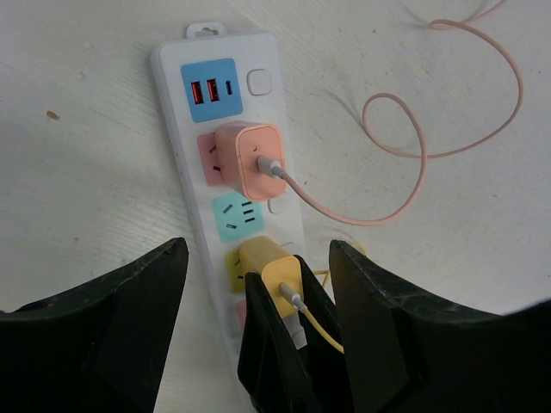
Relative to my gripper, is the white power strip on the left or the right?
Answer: left
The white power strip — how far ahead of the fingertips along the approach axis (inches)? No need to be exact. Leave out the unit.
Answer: 5
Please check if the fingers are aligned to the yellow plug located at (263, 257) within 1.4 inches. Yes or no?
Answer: no
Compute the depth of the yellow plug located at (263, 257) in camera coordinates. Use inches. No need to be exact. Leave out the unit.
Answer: 9
